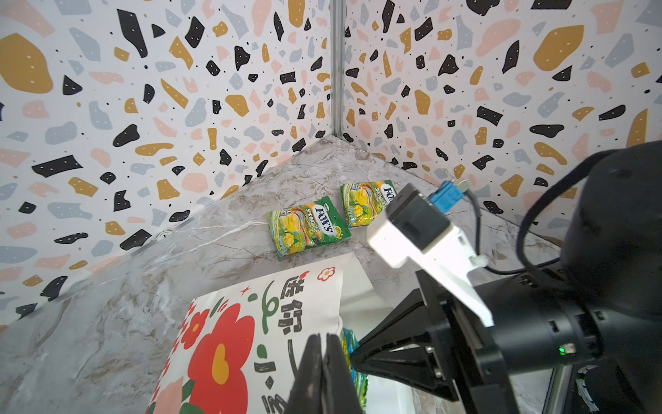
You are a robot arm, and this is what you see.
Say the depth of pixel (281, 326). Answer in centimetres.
roughly 19.6 centimetres
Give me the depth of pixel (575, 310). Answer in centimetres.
roughly 13.8 centimetres
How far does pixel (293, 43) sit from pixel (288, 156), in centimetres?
roughly 28.8 centimetres
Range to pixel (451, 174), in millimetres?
roughly 653 millimetres
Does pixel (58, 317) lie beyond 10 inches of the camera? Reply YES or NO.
YES
